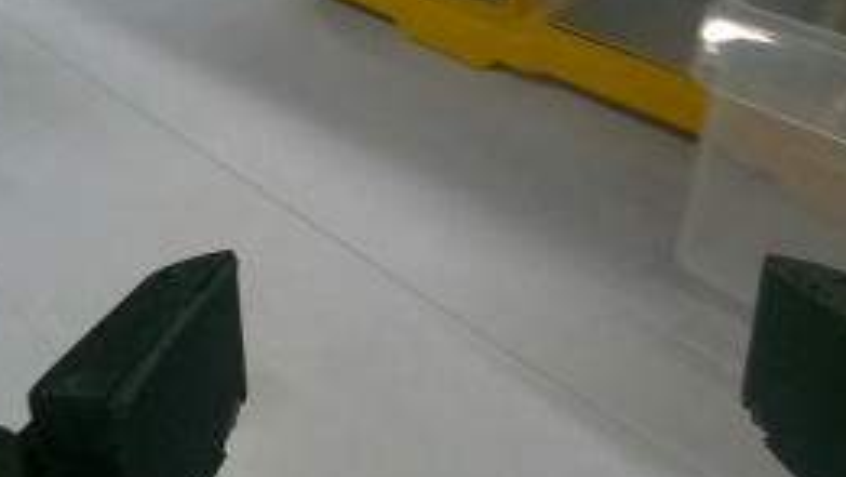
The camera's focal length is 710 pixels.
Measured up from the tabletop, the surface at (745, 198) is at 6 cm.
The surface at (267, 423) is 0 cm above the tabletop.
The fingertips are 9 cm off the tabletop.
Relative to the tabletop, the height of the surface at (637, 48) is 3 cm.
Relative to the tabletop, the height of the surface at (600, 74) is 2 cm.
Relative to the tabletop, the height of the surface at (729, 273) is 3 cm.
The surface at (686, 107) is 2 cm above the tabletop.
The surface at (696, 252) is 3 cm above the tabletop.
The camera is 18 cm above the tabletop.
